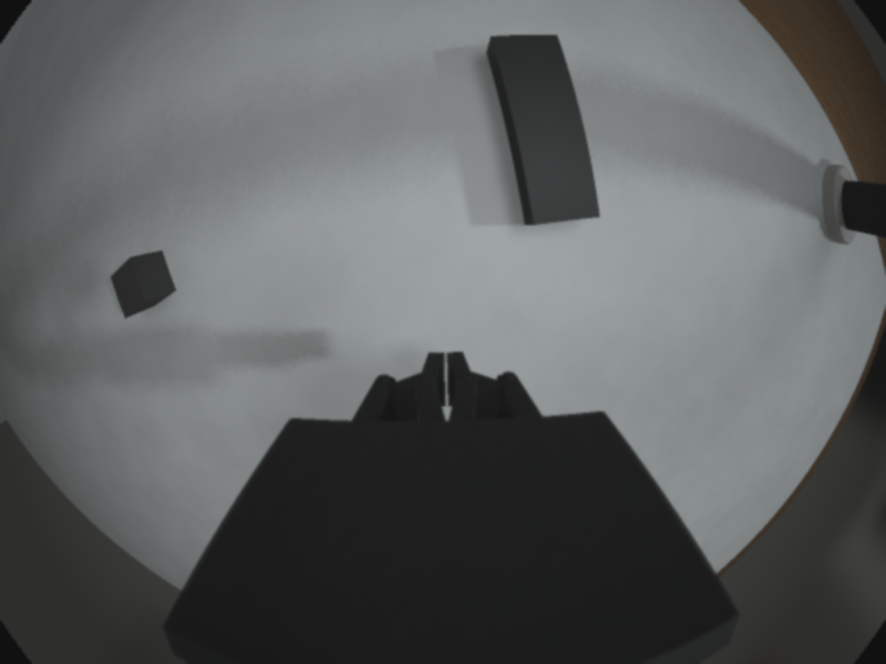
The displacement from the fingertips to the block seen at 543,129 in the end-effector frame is 5.0 cm to the right, 11.8 cm up and 3.1 cm forward.
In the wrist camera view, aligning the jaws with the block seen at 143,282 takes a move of 20.4 cm to the left and 4.7 cm up.
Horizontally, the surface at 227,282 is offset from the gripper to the left.
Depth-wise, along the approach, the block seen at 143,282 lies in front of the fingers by 2.1 cm.
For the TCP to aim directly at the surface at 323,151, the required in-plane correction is 7.1 cm to the left and 11.2 cm up.
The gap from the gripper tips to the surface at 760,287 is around 27.8 cm.
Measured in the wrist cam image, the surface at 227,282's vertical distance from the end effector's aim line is 3.6 cm up.
